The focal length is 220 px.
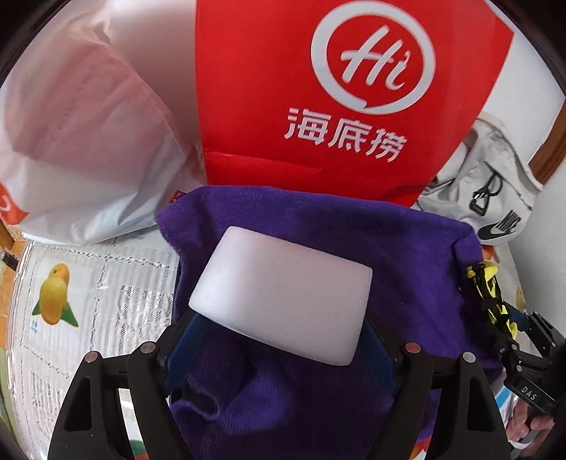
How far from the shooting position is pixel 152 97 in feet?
0.368

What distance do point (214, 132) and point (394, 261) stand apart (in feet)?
0.653

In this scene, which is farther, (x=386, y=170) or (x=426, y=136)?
(x=386, y=170)

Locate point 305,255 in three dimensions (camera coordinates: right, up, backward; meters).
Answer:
(0.011, -0.004, -0.097)

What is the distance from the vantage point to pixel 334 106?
0.120 m

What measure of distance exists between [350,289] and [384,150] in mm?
123

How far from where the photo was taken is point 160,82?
11.8 centimetres

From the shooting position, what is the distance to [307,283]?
9.2cm

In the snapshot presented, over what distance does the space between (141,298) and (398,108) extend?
240 millimetres

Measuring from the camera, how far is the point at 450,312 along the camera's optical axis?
17.7cm

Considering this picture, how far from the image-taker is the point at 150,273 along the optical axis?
15.6 cm

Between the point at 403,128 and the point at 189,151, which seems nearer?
the point at 403,128

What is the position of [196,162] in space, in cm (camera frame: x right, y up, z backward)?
(-8.0, 8.0, -18.7)

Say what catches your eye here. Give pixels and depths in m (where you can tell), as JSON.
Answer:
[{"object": "white plastic bag", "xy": [81, 142]}, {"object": "purple towel", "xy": [318, 400], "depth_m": 0.124}, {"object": "red paper bag", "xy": [340, 106], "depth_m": 0.120}, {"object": "white foam block", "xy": [283, 301], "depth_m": 0.089}]

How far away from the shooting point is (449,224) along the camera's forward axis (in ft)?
0.662

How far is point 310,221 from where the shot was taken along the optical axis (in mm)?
181

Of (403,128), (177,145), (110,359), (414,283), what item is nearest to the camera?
(110,359)

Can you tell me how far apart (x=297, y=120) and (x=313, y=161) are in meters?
0.039
